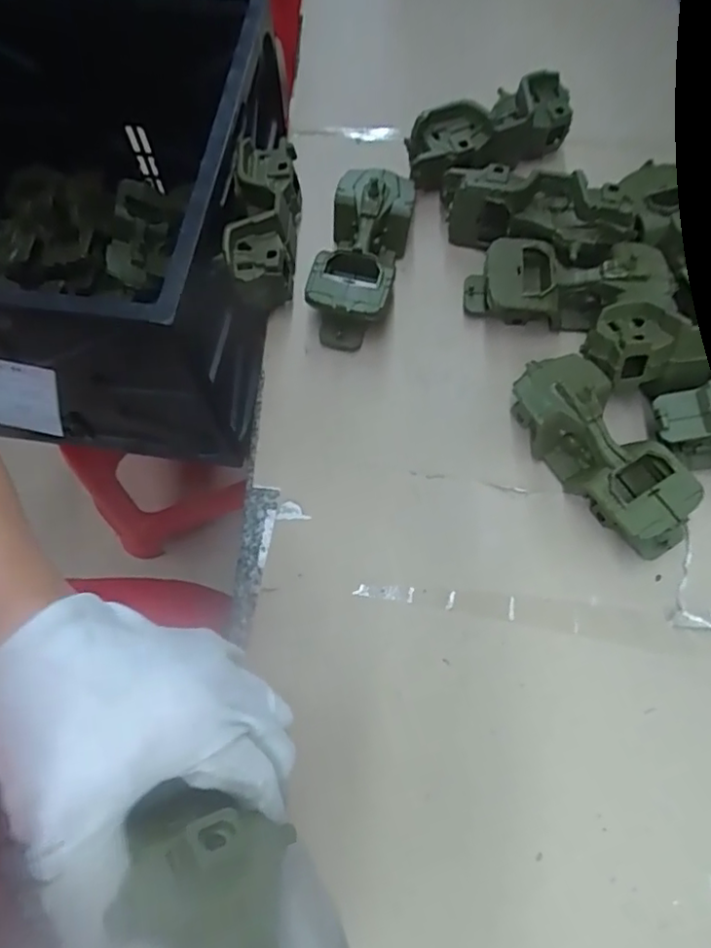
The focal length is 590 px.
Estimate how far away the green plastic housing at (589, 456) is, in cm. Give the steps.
Opposite edges: (526, 366), (682, 540)
Real size: about 20.3 cm
Size in the image = sqrt((682 - 526)^2 + (540 - 366)^2) = 234 px
Distance = focal length * real size / size in the image = 590 * 20.3 / 234 = 51.2 cm
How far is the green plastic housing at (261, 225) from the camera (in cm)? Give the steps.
Opposite edges: (283, 137), (264, 311)
Real size: about 17.4 cm
Size in the image = sqrt((283 - 264)^2 + (311 - 137)^2) = 175 px
Distance = focal length * real size / size in the image = 590 * 17.4 / 175 = 58.7 cm
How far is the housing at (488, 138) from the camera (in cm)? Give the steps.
Opposite edges: (409, 161), (569, 103)
Real size: about 18.2 cm
Size in the image = sqrt((569 - 409)^2 + (161 - 103)^2) = 170 px
Distance = focal length * real size / size in the image = 590 * 18.2 / 170 = 63.2 cm
